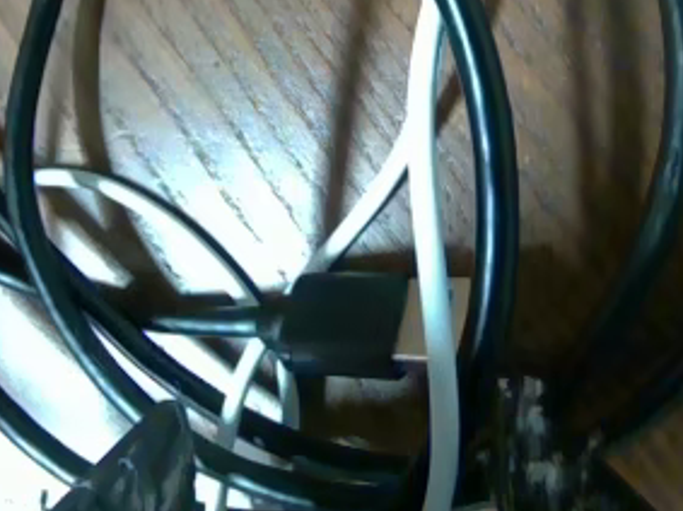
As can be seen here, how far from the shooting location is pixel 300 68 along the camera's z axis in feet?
0.395

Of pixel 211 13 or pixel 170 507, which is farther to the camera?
pixel 211 13

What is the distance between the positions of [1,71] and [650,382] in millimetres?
115

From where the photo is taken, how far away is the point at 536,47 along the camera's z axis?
0.111m

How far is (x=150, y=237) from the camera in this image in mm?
130

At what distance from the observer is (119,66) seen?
12.8 centimetres

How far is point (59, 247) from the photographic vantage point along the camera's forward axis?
135 mm

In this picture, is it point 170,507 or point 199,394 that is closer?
point 170,507

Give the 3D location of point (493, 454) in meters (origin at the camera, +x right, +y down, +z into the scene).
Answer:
(0.018, 0.023, 0.095)

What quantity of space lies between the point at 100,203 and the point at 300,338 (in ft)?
0.151

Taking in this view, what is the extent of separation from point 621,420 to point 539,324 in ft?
0.057

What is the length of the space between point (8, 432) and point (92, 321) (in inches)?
0.92

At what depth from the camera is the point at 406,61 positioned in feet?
0.381

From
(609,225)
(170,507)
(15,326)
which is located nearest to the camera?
(170,507)

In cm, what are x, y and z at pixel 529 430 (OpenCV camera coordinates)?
(2.0, 1.9, 8.6)

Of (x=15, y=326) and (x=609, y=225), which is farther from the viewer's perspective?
(x=15, y=326)

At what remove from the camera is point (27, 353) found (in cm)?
14.0

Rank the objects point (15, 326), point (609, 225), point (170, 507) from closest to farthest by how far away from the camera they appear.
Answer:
point (170, 507)
point (609, 225)
point (15, 326)

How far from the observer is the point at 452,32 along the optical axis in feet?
0.281

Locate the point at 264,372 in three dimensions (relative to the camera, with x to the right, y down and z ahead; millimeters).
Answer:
(-12, 18, 127)

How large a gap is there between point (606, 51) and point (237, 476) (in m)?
0.080

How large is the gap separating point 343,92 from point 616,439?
0.063 meters

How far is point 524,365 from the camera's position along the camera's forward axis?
0.118 metres
